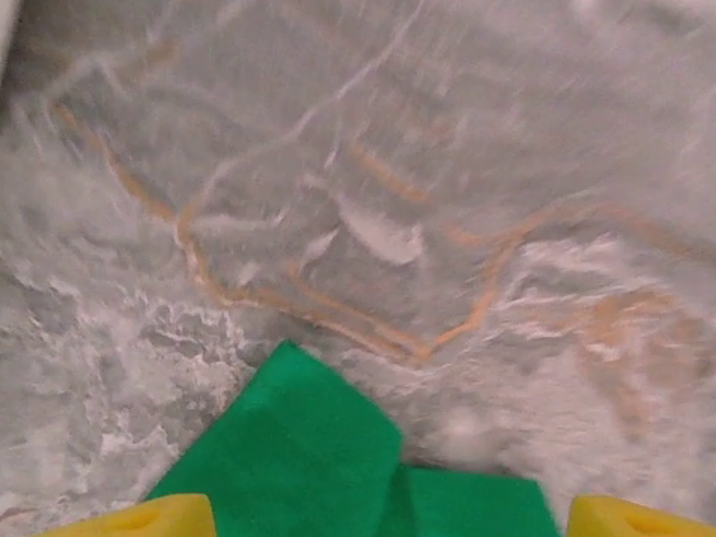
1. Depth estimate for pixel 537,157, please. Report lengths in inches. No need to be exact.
8
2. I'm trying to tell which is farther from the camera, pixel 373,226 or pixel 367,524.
pixel 373,226
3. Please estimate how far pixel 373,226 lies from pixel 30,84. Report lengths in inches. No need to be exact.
4
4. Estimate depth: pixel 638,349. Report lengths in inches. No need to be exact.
7
